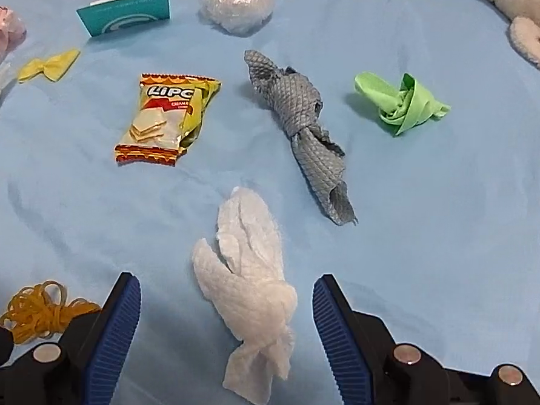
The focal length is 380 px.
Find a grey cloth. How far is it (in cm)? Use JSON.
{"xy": [303, 126], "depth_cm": 24.9}
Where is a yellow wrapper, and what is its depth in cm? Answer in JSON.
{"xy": [48, 65], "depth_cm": 34.3}
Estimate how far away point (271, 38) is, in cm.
33.3
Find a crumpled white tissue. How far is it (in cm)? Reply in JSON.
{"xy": [251, 285], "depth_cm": 18.9}
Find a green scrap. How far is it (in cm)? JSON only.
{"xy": [400, 102], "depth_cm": 25.2}
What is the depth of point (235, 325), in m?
0.186
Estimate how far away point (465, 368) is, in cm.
17.4
